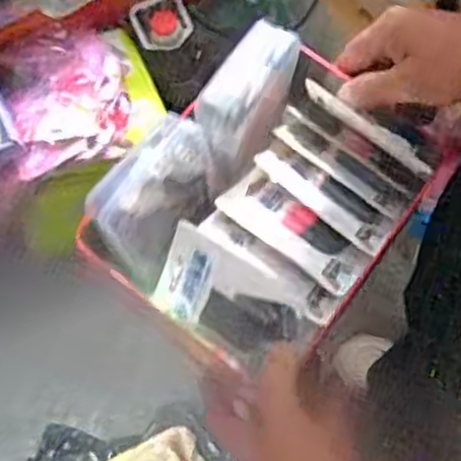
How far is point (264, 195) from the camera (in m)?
0.43
